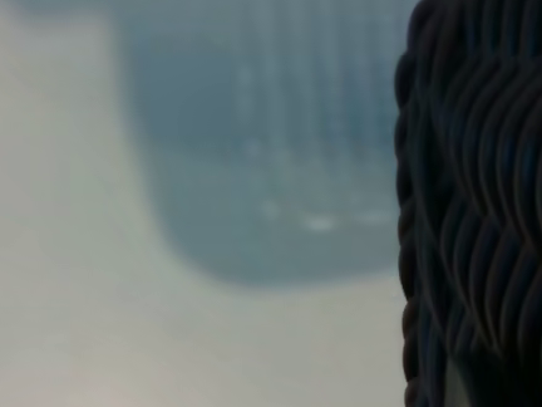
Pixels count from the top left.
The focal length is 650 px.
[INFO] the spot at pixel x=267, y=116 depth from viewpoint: 24.3 centimetres
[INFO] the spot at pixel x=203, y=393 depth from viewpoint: 26.2 centimetres
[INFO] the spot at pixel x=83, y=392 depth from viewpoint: 24.6 centimetres
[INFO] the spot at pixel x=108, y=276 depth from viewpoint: 23.8 centimetres
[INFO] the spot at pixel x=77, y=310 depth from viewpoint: 23.8 centimetres
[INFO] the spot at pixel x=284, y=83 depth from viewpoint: 24.3 centimetres
